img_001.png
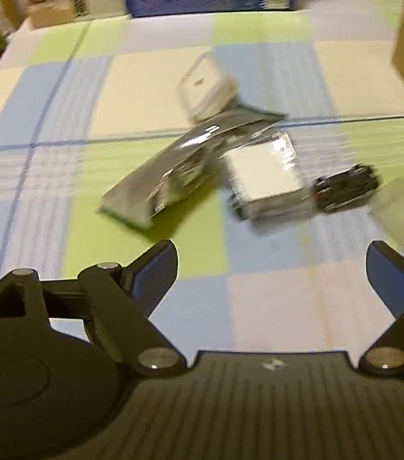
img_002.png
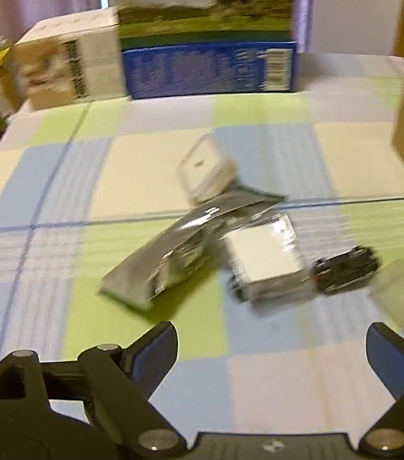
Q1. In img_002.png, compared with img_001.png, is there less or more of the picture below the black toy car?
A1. less

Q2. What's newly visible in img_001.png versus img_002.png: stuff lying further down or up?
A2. down

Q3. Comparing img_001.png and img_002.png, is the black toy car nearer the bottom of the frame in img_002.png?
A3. yes

